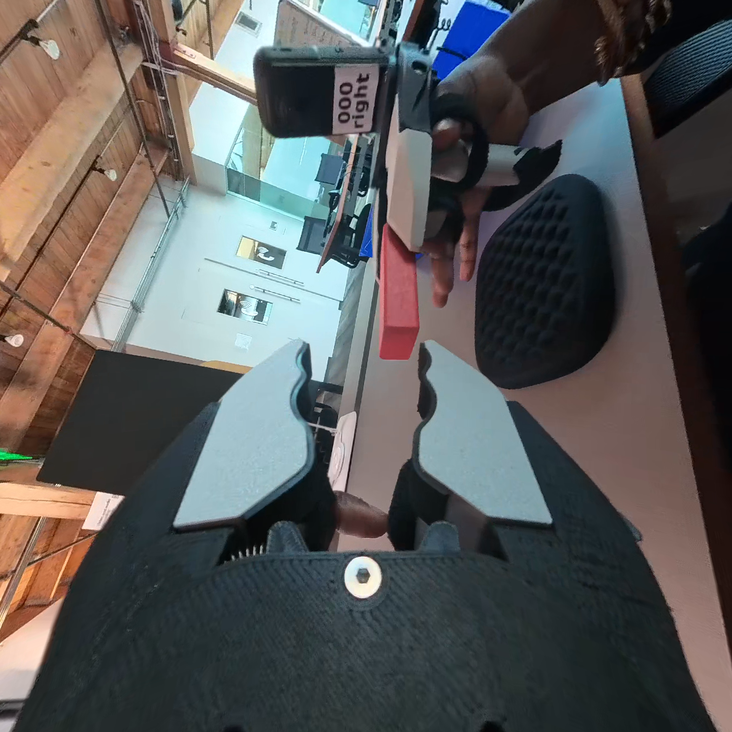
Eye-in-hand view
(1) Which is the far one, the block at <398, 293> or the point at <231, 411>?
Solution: The block at <398, 293> lies farther out.
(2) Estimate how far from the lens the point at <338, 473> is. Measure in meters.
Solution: Close to 0.696 m.
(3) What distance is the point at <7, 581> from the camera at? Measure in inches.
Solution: It's 131.1 in away.
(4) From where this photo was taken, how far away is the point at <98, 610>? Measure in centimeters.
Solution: Looks like 4.9 cm.
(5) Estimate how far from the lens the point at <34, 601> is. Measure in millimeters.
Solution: The depth is 4267 mm.
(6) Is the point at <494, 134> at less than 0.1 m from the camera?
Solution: Nope.
